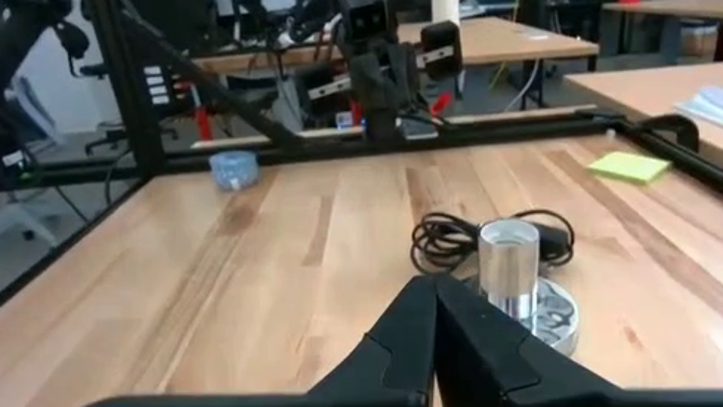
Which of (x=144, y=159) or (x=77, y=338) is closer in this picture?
(x=77, y=338)

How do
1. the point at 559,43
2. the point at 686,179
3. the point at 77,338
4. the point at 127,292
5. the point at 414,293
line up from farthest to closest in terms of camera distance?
the point at 559,43 > the point at 686,179 > the point at 127,292 > the point at 77,338 > the point at 414,293

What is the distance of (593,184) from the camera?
547 mm

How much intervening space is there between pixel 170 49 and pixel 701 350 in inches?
28.51

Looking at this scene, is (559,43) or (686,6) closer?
(559,43)

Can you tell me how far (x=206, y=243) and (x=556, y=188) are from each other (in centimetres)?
39.5

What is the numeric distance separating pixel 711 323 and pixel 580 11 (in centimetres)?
382.4

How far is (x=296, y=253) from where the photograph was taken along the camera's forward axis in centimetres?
47.8

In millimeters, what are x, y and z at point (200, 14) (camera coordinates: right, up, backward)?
(-838, 990, -2644)

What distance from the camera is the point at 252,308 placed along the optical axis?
1.317 ft

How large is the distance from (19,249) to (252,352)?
2.48 meters

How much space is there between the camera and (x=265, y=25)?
2478 millimetres

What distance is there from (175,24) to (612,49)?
3465 millimetres

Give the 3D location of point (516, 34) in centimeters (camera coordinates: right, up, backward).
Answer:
(68.2, 73.8, -209.5)

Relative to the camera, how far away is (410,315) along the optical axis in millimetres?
83

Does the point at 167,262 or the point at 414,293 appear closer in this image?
the point at 414,293

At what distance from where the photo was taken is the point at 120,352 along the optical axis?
371 millimetres

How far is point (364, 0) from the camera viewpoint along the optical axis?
508 millimetres

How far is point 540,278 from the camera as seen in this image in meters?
0.37

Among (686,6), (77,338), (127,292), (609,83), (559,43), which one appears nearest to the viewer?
(77,338)

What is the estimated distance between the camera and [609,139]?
2.240ft

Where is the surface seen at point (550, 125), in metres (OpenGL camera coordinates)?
(0.297, 0.123, -0.741)

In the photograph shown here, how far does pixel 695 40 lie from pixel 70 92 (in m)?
4.63
